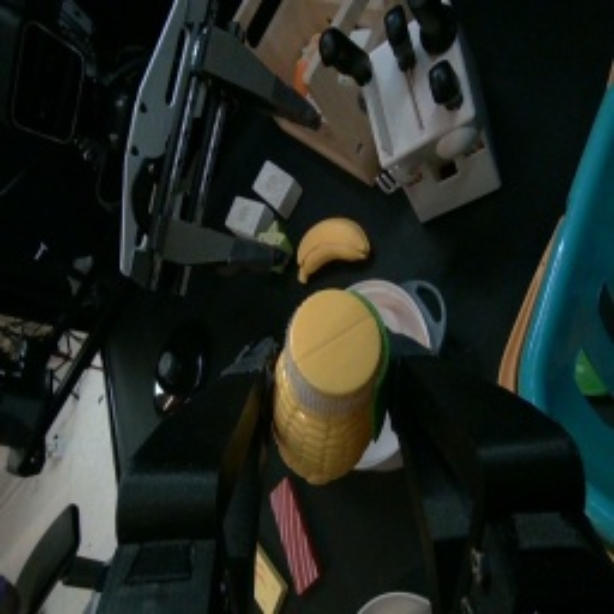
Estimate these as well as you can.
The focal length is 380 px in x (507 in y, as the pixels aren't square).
What distance is the spot at 449,536 from the camera at, in centimeters? Round it. Spell it out.
ten centimetres
How far from the camera would you say the spot at 480,406 is, in centimeters? Round it. Spell it out.
nine centimetres
Please compute the straight-line distance between the spot at 449,536 and the spot at 488,524. (in centimeters) Round it. Spell it out.
three centimetres
Depth reading at the spot at 488,538, in centimeters? Round it. Spell it out.
seven centimetres
What's the distance from my viewpoint to the spot at 488,524, in centimeters? Round it. Spell it out.
seven centimetres
The spot at 166,543 from the spot at 145,478, distance, in centimeters? Round it. Spell it out.
one centimetre
please estimate depth for the spot at 166,543
(in centimeters) Round it. Spell it out.
seven centimetres
Could you tell me how far apart the spot at 209,478 and the spot at 480,406 really are, in centimeters? Round it. Spell it out.
six centimetres
